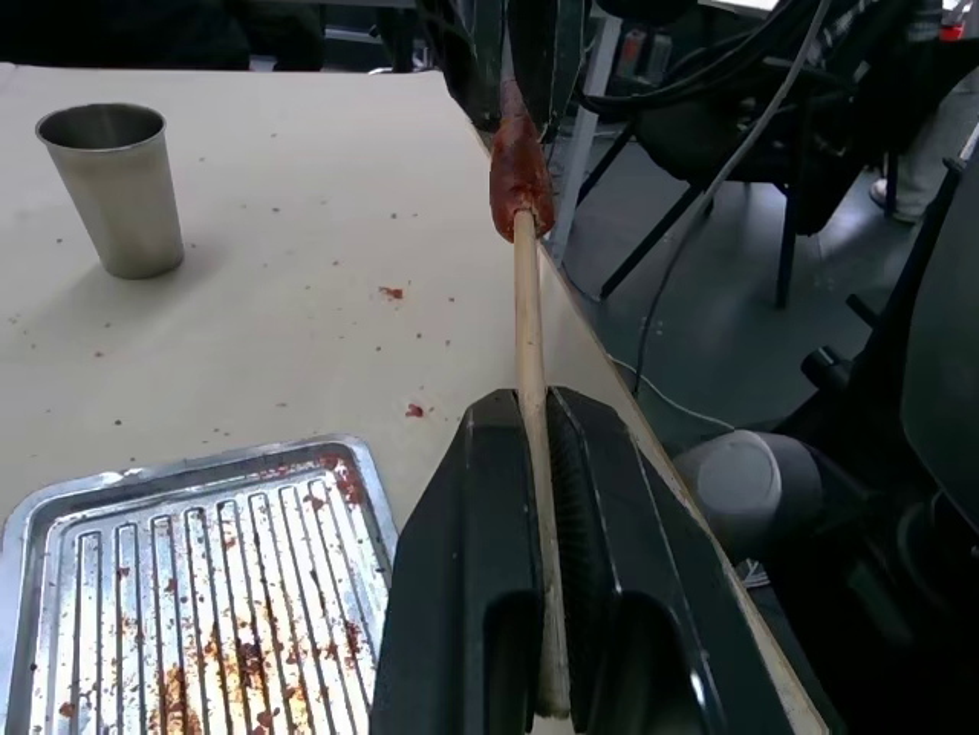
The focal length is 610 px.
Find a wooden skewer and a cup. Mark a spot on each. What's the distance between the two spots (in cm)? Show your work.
Wooden skewer: pixel (531, 368), depth ≈ 9.9 cm
Cup: pixel (110, 186), depth ≈ 31.5 cm
Difference across the image ≈ 22.5 cm
Depth difference = 31.5 - 9.9 = 21.6 cm
Total distance = sqrt(difference across the image^2 + depth difference^2) = sqrt(22.5^2 + 21.6^2) = 31.2 cm
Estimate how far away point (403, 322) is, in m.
0.342
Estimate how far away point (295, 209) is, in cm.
41.5
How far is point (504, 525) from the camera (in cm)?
6.4
